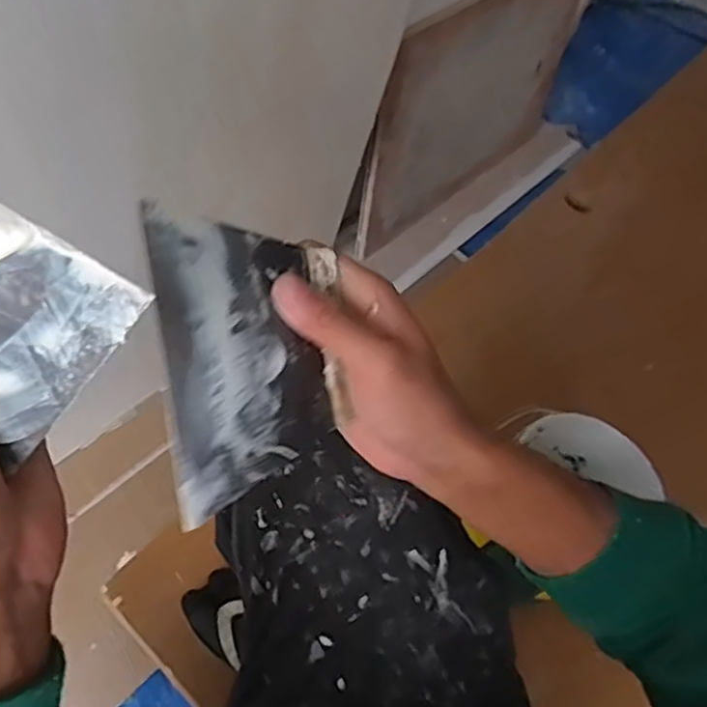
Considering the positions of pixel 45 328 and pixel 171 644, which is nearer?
pixel 45 328

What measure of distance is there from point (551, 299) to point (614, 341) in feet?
0.413

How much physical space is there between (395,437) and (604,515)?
0.138 meters

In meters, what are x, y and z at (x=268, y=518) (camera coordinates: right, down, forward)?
(-0.056, 0.104, 0.444)

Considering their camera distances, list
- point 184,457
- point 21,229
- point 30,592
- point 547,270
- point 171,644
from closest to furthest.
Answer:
1. point 21,229
2. point 30,592
3. point 184,457
4. point 171,644
5. point 547,270

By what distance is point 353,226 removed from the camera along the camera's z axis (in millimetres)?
1176

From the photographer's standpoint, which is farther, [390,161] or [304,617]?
[390,161]

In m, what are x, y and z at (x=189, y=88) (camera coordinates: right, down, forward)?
(-0.152, -0.245, 0.611)

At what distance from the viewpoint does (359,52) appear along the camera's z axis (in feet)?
2.750

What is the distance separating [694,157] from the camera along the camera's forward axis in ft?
4.931

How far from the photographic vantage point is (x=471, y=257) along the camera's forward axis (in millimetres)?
1341

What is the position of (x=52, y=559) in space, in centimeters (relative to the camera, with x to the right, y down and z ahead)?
(-12.3, 8.4, 27.3)

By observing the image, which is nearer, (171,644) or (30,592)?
(30,592)

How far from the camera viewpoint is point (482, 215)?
4.591 feet

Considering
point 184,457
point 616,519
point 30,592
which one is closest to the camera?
point 30,592

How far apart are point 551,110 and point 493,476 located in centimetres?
141.0

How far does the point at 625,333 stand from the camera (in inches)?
49.56

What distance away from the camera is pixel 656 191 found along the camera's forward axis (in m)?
1.446

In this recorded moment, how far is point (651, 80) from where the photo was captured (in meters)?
1.713

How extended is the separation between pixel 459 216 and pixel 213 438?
3.741 ft

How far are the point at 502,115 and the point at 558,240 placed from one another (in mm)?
273

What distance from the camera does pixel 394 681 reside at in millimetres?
458

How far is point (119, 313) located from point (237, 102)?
0.509 m
